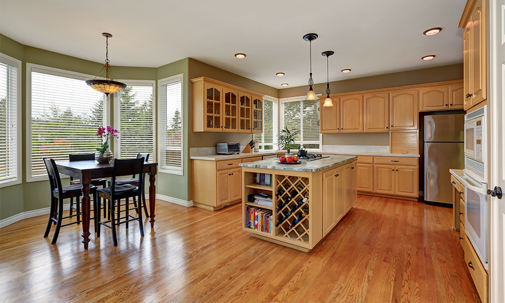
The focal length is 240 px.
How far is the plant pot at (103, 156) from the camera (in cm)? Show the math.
Edges: (94, 156), (113, 156)
True size ≈ 24.5 cm
Apparent size = 113 − 94 = 19 px
Distance from the camera = focal length × true size ÷ apparent size = 240 × 24.5 ÷ 19 = 309.5 cm
